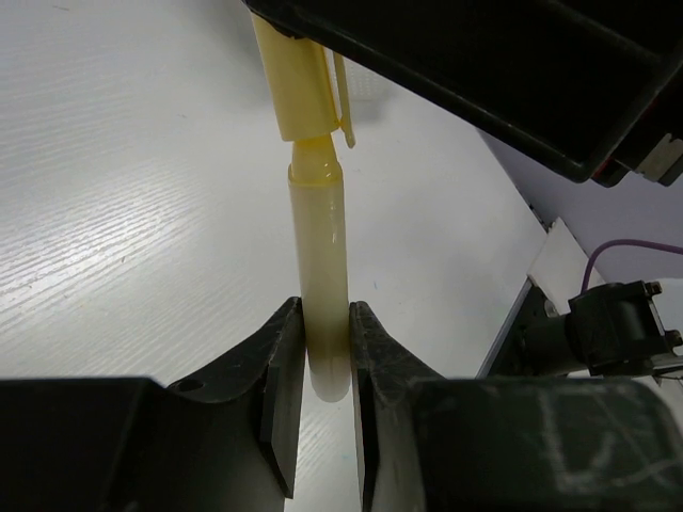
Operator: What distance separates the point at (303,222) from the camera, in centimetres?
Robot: Depth: 11.1 cm.
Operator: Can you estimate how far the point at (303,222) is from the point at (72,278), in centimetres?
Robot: Looks like 19.7 cm.
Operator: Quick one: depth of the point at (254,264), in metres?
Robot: Approximately 0.317 m.
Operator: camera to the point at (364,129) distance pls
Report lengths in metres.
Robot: It's roughly 0.462 m from the lens.
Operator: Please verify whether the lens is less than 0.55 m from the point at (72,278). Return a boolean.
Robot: true
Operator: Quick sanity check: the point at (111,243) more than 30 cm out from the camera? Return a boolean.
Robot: false
